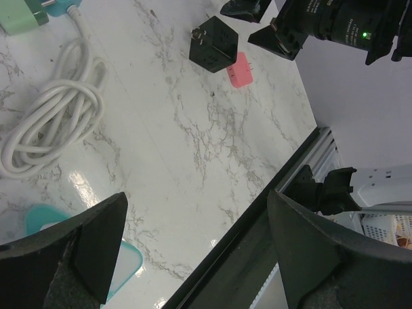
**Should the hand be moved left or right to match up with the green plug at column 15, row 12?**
For the green plug at column 15, row 12, it's left.

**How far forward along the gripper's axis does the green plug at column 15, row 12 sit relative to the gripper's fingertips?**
20.7 centimeters more.

